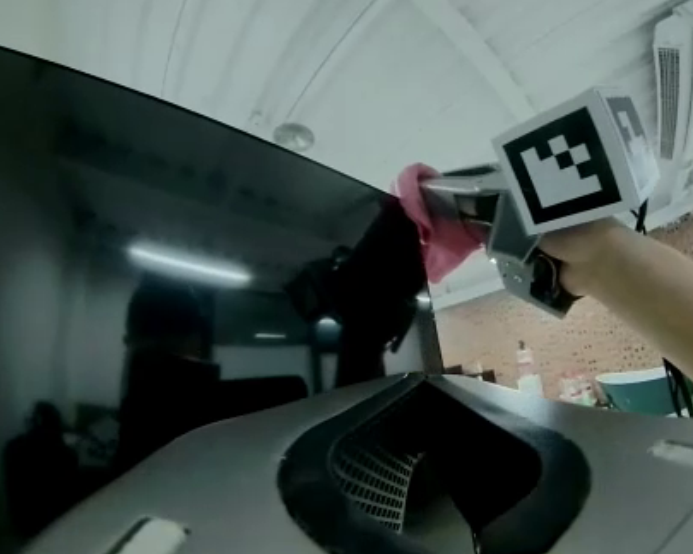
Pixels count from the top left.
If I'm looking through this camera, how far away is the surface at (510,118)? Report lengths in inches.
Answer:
47.7in
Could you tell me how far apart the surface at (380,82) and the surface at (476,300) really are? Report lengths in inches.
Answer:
161.5in
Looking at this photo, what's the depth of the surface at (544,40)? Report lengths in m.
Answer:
0.684m
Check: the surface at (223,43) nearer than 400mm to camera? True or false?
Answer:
False
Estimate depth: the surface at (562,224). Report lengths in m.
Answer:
0.100m
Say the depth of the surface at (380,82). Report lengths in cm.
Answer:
109.9cm
